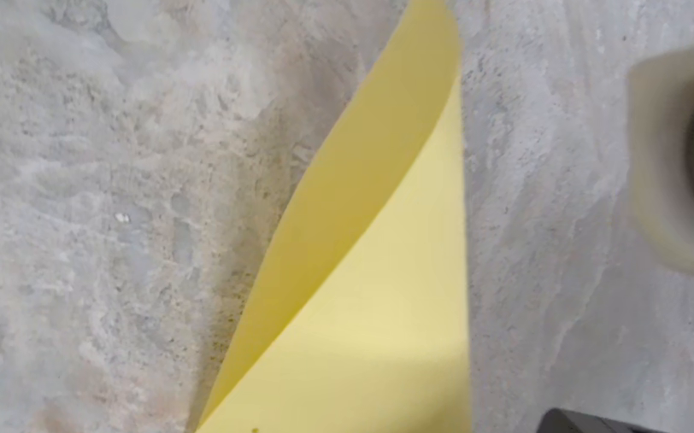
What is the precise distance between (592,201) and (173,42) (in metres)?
0.205

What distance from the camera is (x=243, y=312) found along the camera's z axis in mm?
120

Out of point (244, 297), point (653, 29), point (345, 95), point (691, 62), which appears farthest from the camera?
point (653, 29)

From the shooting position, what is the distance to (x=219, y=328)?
113mm

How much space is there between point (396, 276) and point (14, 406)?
0.081 m

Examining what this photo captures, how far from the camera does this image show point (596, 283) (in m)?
0.271

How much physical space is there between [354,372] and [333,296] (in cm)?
1.5

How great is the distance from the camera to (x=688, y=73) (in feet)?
0.311

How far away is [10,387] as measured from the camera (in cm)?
7.8

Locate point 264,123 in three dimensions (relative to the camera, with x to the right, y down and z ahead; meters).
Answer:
(-0.018, -0.018, 0.129)

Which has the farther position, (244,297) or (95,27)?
(244,297)

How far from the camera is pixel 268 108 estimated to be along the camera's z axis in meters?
0.130

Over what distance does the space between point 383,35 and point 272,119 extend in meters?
0.048

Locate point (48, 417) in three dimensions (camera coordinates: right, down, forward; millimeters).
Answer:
(-48, 30, 82)

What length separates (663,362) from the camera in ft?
1.098

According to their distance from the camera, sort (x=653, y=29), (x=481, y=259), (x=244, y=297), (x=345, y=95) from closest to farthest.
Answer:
(x=244, y=297) → (x=345, y=95) → (x=481, y=259) → (x=653, y=29)

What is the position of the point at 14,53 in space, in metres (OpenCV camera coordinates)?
(-0.052, -0.025, 0.086)

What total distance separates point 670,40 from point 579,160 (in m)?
0.126

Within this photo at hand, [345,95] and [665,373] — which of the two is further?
[665,373]

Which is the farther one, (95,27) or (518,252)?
(518,252)

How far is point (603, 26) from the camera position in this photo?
0.285m

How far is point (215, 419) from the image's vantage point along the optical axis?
107 mm

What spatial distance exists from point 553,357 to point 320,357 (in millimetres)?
145
